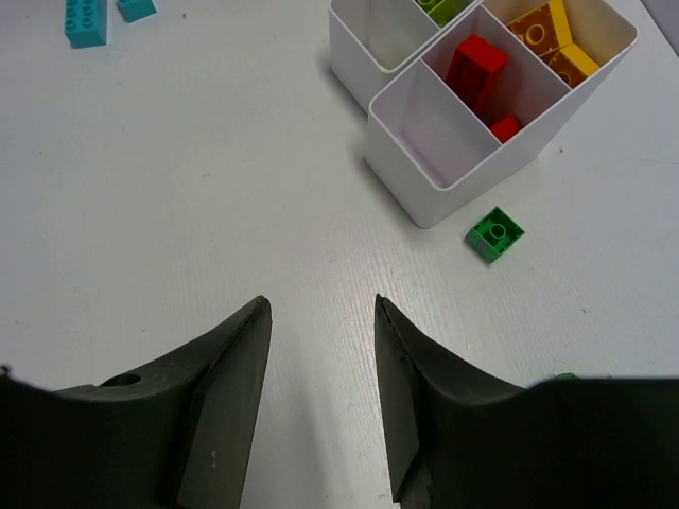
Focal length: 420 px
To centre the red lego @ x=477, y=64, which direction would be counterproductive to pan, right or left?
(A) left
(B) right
(A)

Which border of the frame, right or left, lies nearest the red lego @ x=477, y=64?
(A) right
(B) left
(A)

